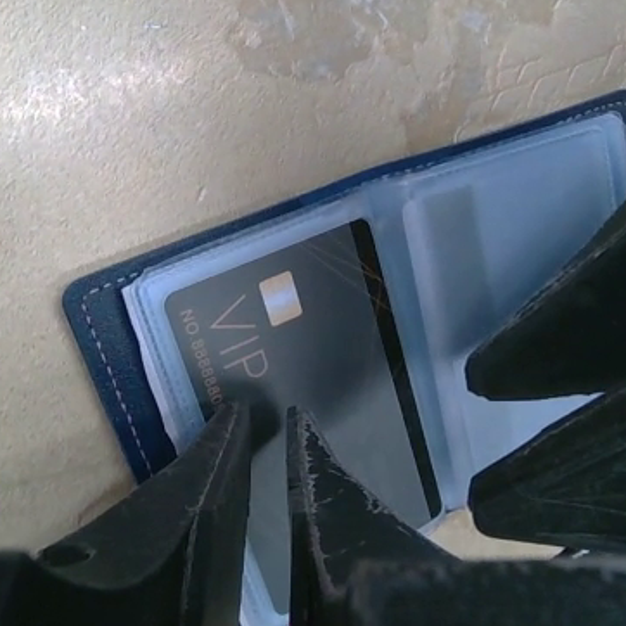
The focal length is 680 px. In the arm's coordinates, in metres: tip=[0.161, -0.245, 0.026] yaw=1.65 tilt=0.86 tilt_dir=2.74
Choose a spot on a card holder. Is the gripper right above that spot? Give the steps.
Card holder: at (474, 222)
Going straight down, the gripper lands at: (256, 415)
Offset right in the image ≈ 0.066 m
Offset up in the image ≈ 0.044 m
Image right, in the arm's axes = (cos(yaw), sin(yaw)) = (cos(1.65), sin(1.65)) = (-0.079, 0.997)
Image up, in the arm's axes = (-sin(yaw), cos(yaw)) = (-0.997, -0.079)
Move = offset right · image right + offset up · image up = 0.066 · (-0.079, 0.997) + 0.044 · (-0.997, -0.079) = (-0.049, 0.062) m
Goal = tip + move = (0.161, -0.245) + (-0.049, 0.062) = (0.112, -0.183) m
Distance to move = √((-0.049)² + 0.062²) = 0.079 m
Lined up (within 0.02 m)? 0.079 ≥ 0.02, so no
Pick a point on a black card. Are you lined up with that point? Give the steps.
Black card: at (294, 329)
Going straight down, the gripper lands at: (256, 415)
Offset right in the image ≈ 0.010 m
Offset up in the image ≈ 0.018 m
Image right, in the arm's axes = (cos(yaw), sin(yaw)) = (cos(1.65), sin(1.65)) = (-0.079, 0.997)
Image up, in the arm's axes = (-sin(yaw), cos(yaw)) = (-0.997, -0.079)
Move = offset right · image right + offset up · image up = 0.010 · (-0.079, 0.997) + 0.018 · (-0.997, -0.079) = (-0.019, 0.009) m
Goal = tip + move = (0.161, -0.245) + (-0.019, 0.009) = (0.142, -0.236) m
Distance to move = √((-0.019)² + 0.009²) = 0.021 m
Lined up (within 0.02 m)? 0.021 ≥ 0.02, so no
